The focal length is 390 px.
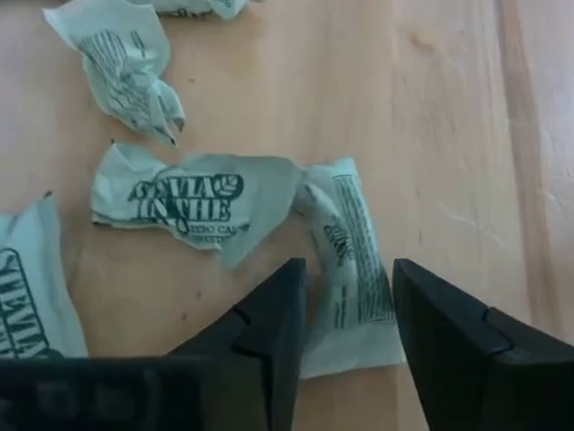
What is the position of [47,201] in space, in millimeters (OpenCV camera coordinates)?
(-60, -3, 103)

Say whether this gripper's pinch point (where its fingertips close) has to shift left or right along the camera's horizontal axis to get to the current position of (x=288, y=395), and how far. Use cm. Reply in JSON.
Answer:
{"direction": "left", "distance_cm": 2.0}

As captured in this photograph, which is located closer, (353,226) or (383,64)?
(353,226)

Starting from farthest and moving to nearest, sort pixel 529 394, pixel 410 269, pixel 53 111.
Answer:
pixel 53 111 > pixel 410 269 > pixel 529 394

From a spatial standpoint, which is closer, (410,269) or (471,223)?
(410,269)

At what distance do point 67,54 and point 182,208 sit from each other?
6.4cm

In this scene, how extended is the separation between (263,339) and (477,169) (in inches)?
3.72

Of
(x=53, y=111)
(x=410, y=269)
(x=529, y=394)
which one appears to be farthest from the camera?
(x=53, y=111)

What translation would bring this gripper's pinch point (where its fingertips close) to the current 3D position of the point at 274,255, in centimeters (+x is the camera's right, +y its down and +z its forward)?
(-2.3, -0.7, 0.1)

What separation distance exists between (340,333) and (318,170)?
4.4 cm

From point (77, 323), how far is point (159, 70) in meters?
0.069

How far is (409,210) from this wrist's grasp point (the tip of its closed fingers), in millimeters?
27

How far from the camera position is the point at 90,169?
11.1 cm

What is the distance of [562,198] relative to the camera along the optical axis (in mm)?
122

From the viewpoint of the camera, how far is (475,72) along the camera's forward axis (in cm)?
13.4

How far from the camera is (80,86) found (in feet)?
0.388

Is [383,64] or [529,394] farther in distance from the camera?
[383,64]

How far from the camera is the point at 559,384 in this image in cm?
4.2

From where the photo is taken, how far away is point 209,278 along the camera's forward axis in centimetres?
10.5

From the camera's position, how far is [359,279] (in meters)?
0.101

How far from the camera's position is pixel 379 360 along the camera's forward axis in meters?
0.102

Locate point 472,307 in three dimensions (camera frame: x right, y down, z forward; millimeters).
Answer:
(36, 18, 73)

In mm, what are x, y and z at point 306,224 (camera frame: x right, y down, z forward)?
(6, 3, 112)

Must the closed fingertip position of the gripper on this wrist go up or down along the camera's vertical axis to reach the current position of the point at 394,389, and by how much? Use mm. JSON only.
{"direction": "down", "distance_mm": 28}

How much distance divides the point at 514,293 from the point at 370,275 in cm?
4.8

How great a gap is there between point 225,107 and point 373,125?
0.047 meters

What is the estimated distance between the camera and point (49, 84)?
118 millimetres
